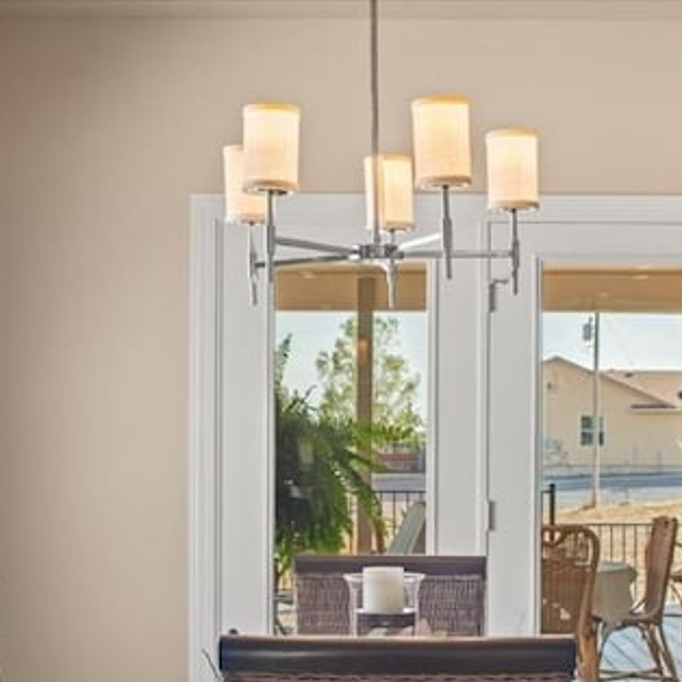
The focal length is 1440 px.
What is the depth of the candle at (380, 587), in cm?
301.2
